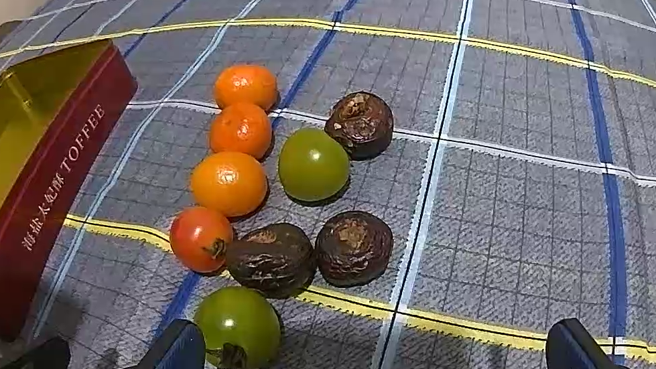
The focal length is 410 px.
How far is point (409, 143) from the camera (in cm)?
23.7
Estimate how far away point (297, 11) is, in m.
0.342
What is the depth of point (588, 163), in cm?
22.0
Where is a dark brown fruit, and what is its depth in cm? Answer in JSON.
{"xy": [354, 243], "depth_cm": 17.7}
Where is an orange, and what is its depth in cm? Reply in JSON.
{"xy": [228, 182], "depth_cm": 19.3}
